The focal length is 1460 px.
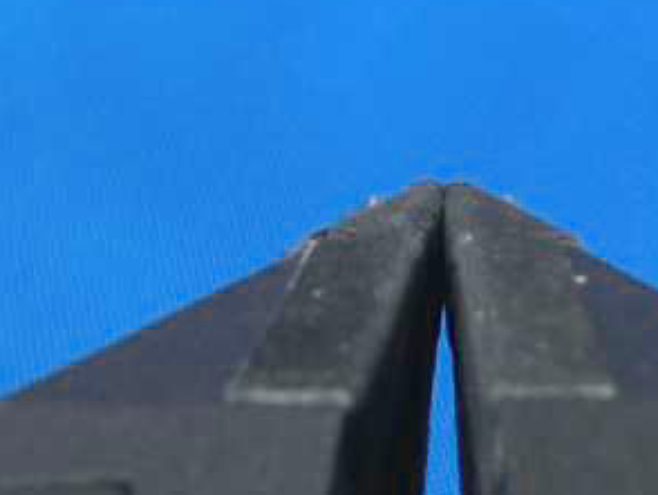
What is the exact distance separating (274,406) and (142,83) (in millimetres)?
217

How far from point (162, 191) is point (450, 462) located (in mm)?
78

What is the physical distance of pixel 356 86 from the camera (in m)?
0.31

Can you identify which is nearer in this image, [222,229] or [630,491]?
[630,491]

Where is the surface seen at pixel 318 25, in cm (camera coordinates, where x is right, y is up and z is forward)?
(-0.2, 4.9, 32.1)

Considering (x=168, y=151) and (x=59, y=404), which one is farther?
(x=168, y=151)

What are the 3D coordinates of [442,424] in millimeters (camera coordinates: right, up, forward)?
(20, -32, 262)

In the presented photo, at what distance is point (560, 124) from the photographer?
0.31m

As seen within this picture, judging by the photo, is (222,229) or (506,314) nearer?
(506,314)

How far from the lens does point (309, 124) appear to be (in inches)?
11.93

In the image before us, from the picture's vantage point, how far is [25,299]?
0.27 m

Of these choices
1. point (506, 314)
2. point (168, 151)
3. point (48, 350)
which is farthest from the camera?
point (168, 151)

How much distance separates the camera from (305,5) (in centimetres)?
32.4

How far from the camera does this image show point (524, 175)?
0.993 ft

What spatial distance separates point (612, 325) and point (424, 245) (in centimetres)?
3.0

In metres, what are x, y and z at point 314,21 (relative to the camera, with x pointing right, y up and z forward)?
(-0.003, 0.050, 0.322)

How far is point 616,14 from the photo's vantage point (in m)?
0.34

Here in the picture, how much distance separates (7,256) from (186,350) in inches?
6.94

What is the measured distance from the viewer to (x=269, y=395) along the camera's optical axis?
0.10 metres

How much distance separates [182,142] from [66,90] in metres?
0.03

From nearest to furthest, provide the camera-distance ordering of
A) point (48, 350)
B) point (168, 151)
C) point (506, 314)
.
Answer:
point (506, 314) → point (48, 350) → point (168, 151)

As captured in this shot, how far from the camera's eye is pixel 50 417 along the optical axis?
9.2cm

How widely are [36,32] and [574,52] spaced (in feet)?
0.39
